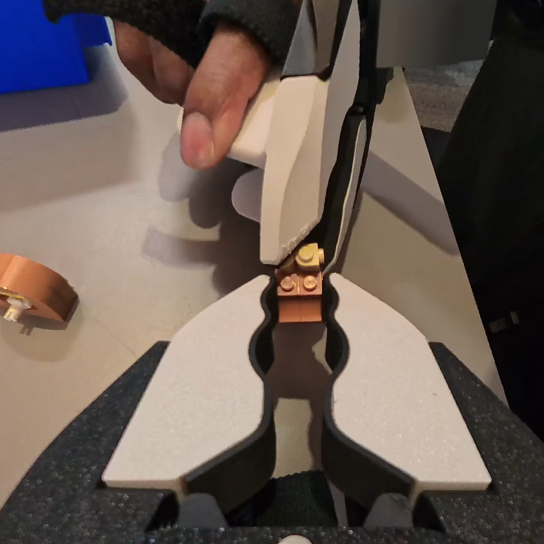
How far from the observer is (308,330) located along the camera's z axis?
0.204 m

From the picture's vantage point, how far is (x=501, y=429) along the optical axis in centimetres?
6.5

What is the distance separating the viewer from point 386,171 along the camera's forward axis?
0.274 m

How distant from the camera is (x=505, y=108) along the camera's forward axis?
239 millimetres

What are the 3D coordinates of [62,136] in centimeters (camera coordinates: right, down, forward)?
(-12.8, -8.2, 25.3)

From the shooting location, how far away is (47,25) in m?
0.238

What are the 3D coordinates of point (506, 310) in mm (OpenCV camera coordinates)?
(148, 25, 215)

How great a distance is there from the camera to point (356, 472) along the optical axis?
0.209 feet

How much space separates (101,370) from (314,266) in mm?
125

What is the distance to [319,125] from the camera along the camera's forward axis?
0.378ft

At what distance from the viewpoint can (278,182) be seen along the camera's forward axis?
116 mm

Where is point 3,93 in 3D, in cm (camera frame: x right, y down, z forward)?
(-16.8, -11.1, 26.4)

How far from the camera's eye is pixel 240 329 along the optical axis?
9.8cm
